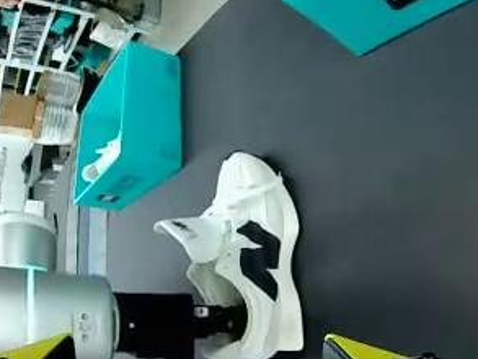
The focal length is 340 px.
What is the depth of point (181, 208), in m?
0.685
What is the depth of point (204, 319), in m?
0.349
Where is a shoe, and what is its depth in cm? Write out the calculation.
Pixel: (240, 242)
Endpoints: (215, 193), (275, 351)
Size in pixels = √((275 - 215)² + (351 - 193)²) = 169 px
Physical size ≈ 21.8 cm
Depth = focal length · physical size / size in pixels = 340 · 21.8 / 169 = 43.9 cm
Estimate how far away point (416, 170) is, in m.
0.301
